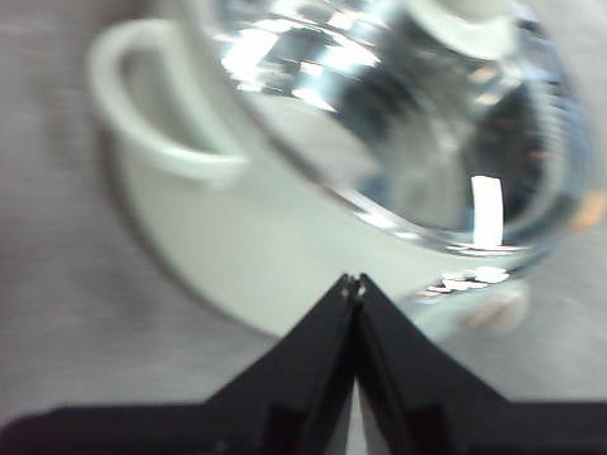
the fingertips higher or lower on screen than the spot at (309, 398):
higher
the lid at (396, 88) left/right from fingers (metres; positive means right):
+0.031
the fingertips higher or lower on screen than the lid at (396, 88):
lower
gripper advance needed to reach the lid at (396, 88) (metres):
0.298
